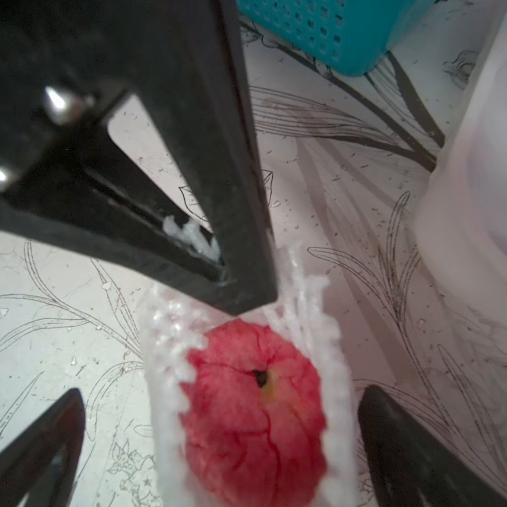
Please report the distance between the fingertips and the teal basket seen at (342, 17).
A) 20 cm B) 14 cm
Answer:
A)
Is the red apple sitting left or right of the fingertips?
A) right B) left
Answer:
A)
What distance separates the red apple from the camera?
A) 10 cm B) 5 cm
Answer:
A)
